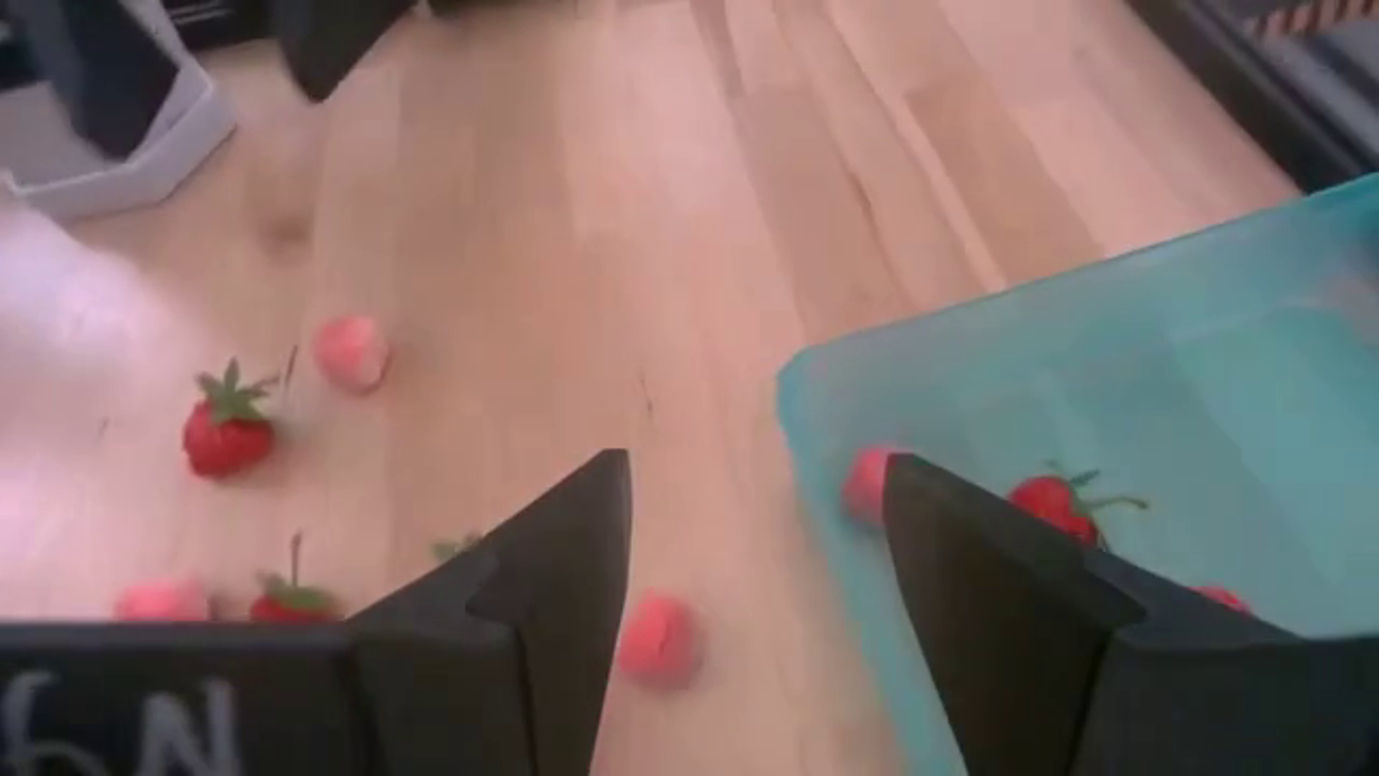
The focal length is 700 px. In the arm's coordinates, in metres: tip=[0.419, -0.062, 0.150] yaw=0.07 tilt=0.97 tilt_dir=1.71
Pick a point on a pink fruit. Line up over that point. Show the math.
Pink fruit: at (656, 639)
Going straight down, the gripper lands at: (765, 703)
Error right in the image ≈ -0.035 m
Error up in the image ≈ 0.015 m
Image right, in the arm's axes = (cos(yaw), sin(yaw)) = (cos(0.07), sin(0.07)) = (0.998, 0.070)
Image up, in the arm's axes = (-sin(yaw), cos(yaw)) = (-0.070, 0.998)
Move = error right * image right + error up * image up = -0.035 * (0.998, 0.070) + 0.015 * (-0.070, 0.998) = (-0.036, 0.013) m
New position = tip + move = (0.419, -0.062) + (-0.036, 0.013) = (0.383, -0.049) m
Distance to move = sqrt((-0.036)^2 + 0.013^2) = 0.038 m
Lined up before the move (within 0.02 m)? 0.038 >= 0.02, so no
